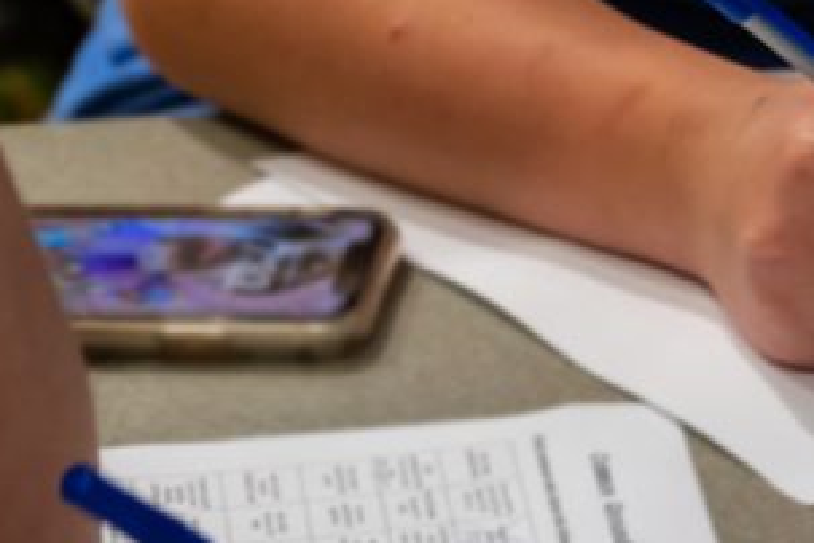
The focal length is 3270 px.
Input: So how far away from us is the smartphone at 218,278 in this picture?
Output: 106.6 centimetres
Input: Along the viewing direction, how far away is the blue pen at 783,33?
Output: 95.2 centimetres
